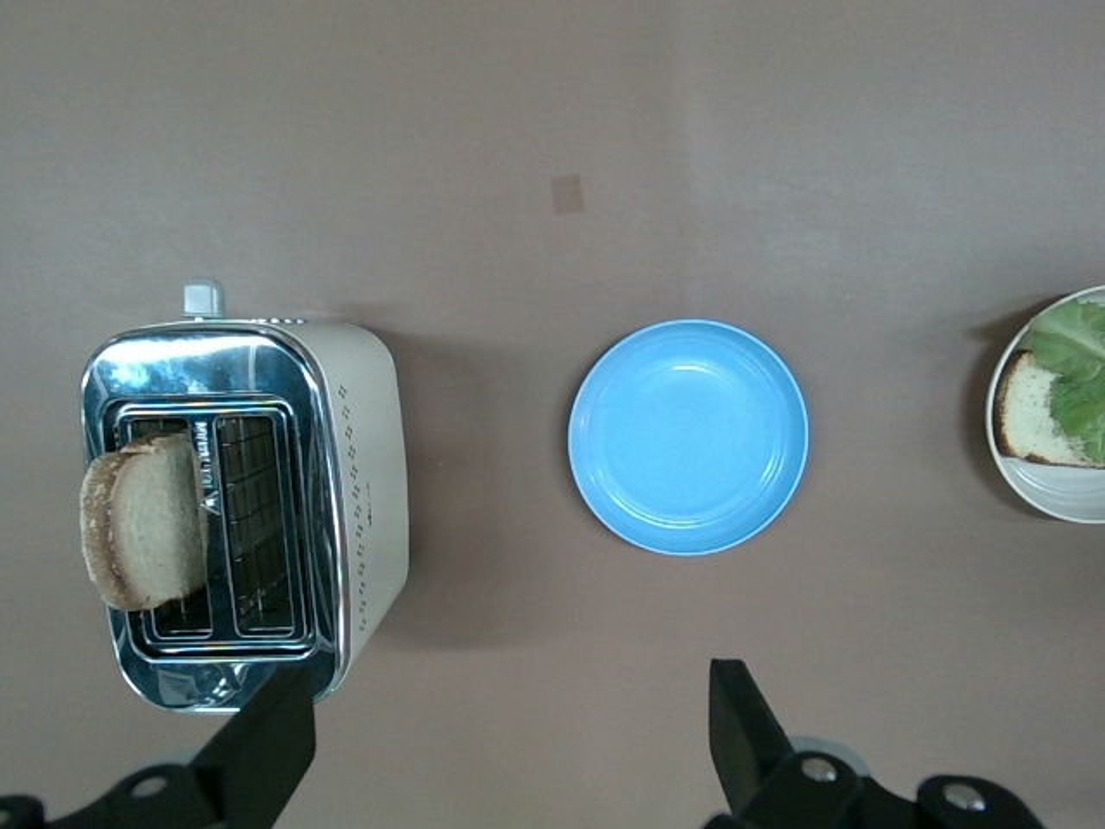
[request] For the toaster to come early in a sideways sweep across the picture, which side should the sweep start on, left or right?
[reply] left
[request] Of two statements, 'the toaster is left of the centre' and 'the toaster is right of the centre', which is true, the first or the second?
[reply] the first
